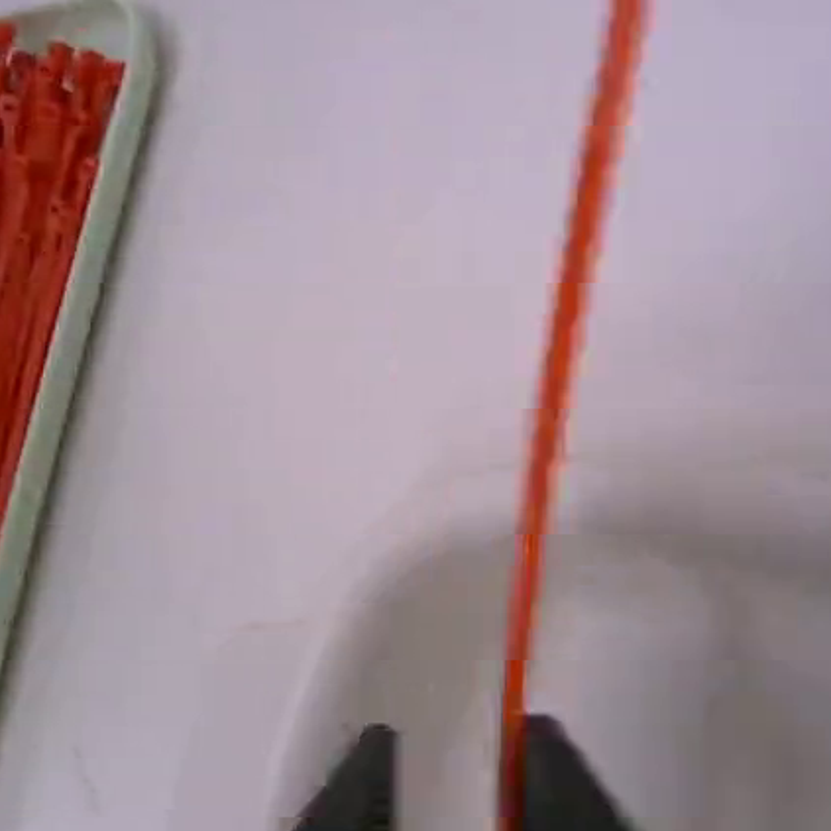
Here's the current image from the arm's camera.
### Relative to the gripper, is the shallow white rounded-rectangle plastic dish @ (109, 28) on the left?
yes

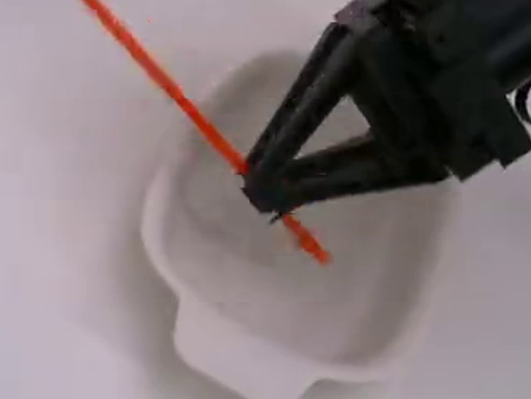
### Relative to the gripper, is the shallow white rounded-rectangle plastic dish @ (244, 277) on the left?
yes

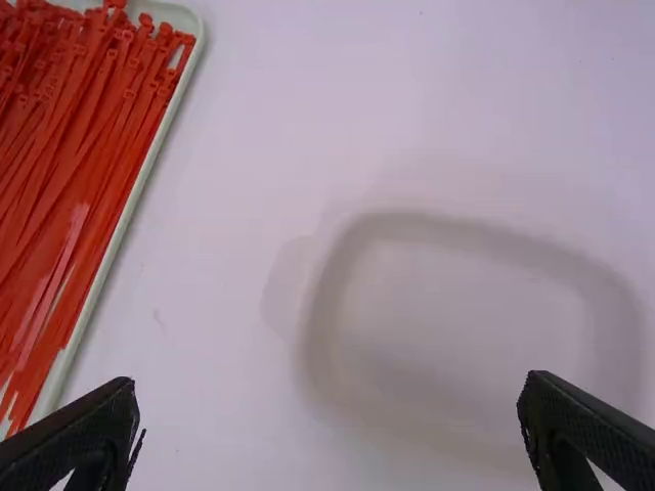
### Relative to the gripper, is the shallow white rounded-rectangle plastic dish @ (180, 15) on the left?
yes

